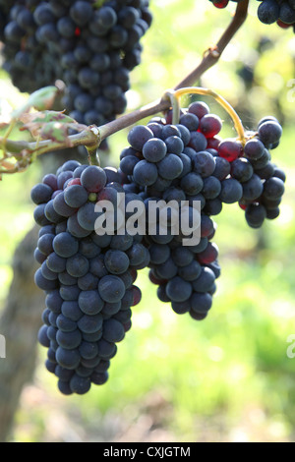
The vector from the green grape leaf located at (49, 125) to the grape stem located at (217, 100) has a length of fifteen centimetres.
Straight-line distance, the bunch of grapes located at (118, 255) to the point at (246, 190): eleven centimetres.
In this image, the depth of the bunch of grapes located at (118, 255) is roughly forty-three centimetres.
From where the picture was taken, the green grape leaf located at (49, 125) is about thirty-eight centimetres away.
Judging by eye, the grape stem located at (217, 100) is forty-eight centimetres from the camera.
The scene depth at the point at (246, 190) is forty-eight centimetres.
